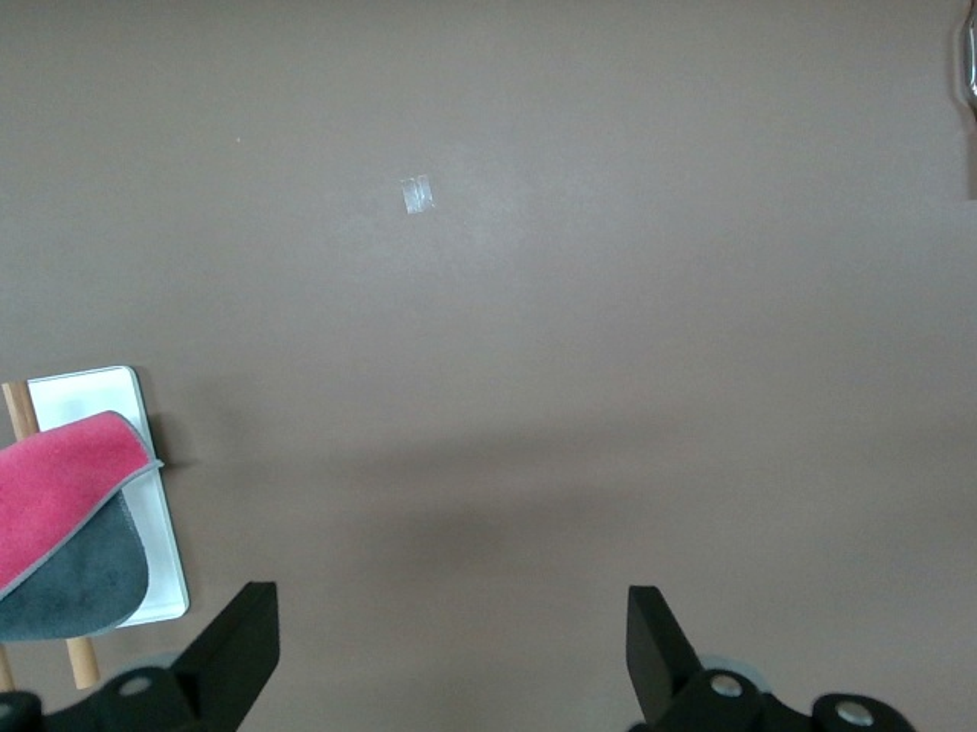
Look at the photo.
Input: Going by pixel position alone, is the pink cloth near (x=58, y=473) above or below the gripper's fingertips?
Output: The pink cloth near (x=58, y=473) appears above the gripper's fingertips in the photo.
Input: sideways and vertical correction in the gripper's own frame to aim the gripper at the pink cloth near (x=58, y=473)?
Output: Move 31.4 cm to the left and 3.7 cm down.
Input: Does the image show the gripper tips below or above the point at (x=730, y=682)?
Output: In the image, the gripper tips are above the point at (x=730, y=682).
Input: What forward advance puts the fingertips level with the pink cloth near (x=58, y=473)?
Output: 27.0 cm along the approach axis.
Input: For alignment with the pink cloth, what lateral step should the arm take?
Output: Estimate: 31.4 cm to the left.
